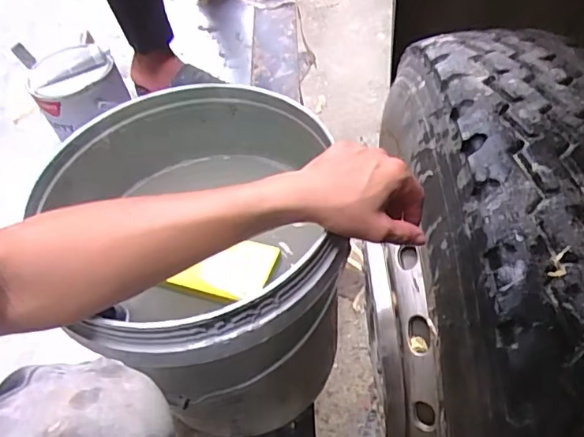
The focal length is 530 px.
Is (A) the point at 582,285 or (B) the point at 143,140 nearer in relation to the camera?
(A) the point at 582,285

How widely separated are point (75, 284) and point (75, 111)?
58.5 cm

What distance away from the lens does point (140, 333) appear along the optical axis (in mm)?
419

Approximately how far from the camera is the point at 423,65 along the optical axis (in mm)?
795

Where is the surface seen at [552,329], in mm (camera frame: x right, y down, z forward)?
(256, 109, 511)

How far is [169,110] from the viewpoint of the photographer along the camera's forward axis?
1.993ft

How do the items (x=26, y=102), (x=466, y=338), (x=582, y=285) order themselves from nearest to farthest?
(x=582, y=285), (x=466, y=338), (x=26, y=102)

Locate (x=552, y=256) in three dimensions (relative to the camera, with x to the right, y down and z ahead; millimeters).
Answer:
(265, 39, 529)

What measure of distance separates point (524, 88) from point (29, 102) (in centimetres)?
95.3

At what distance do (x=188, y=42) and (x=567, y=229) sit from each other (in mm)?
932

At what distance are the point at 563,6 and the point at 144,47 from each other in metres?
1.073

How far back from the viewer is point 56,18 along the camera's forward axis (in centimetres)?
129.4

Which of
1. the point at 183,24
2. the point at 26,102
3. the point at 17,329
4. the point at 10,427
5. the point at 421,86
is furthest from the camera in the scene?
the point at 183,24

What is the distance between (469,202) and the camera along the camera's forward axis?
1.950ft

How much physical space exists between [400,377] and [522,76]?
0.491m

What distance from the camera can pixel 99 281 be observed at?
0.401 metres

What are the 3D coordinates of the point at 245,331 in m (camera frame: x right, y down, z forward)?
(-0.037, 0.091, 0.431)

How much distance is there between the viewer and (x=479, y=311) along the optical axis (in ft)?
1.859

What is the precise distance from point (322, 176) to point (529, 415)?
317 millimetres

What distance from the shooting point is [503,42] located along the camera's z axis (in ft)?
2.402

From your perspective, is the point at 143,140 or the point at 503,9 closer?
the point at 143,140

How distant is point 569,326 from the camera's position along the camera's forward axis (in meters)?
0.510

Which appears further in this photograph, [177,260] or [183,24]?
[183,24]
